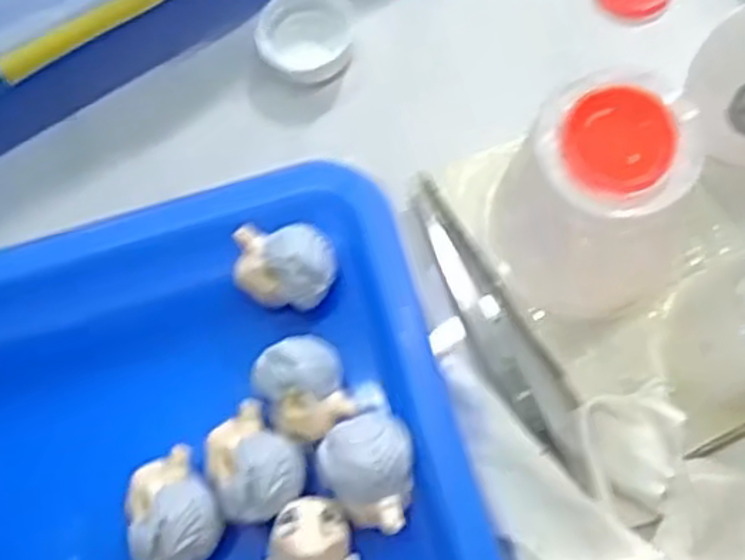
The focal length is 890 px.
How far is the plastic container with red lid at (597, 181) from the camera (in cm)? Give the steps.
Opposite edges: (596, 76), (596, 319)
Real size ≈ 6.3 cm
Apparent size = 319 − 76 = 243 px
Depth = focal length × real size / apparent size = 890 × 6.3 / 243 = 23.1 cm
